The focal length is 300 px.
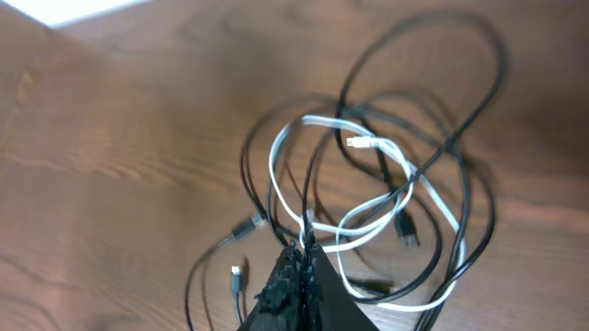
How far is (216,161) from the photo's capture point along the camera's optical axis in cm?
39.5

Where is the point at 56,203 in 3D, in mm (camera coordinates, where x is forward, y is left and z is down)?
(541, 431, 73)

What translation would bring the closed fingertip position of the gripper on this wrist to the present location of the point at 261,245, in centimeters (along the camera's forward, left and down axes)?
(24.1, 3.3, 5.8)

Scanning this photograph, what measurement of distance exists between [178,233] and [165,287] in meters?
0.070

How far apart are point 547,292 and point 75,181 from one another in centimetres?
66.1

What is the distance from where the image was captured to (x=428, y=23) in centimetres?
31.0

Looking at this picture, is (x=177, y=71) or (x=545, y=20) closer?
(x=545, y=20)

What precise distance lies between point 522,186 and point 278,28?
1.079ft

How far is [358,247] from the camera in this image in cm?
29.0

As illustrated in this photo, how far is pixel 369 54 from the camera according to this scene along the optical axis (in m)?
0.332

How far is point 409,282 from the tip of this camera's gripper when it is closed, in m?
0.210

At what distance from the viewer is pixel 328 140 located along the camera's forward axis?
330 mm

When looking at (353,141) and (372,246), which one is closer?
(372,246)

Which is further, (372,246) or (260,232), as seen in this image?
(260,232)

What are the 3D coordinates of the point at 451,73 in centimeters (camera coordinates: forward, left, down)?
(28.9, -15.6, -8.8)

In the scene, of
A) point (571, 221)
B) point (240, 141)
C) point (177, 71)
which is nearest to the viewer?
point (571, 221)

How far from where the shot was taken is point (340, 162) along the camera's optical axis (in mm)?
317

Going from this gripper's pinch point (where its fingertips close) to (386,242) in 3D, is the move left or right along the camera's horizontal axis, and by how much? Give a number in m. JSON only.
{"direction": "right", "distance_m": 0.089}

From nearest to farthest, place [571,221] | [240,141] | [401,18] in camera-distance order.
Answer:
[571,221]
[401,18]
[240,141]

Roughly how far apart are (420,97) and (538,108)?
0.314 feet

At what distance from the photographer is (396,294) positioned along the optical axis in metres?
0.265

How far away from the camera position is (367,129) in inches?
12.33

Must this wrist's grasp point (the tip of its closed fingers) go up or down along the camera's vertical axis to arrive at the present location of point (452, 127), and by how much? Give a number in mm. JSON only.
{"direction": "up", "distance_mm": 69}

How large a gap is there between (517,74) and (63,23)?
0.915 metres

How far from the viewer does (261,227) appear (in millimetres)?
341

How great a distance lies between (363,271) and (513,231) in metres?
0.128

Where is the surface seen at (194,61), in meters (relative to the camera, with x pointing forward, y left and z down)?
(0.463, 0.151, -0.160)
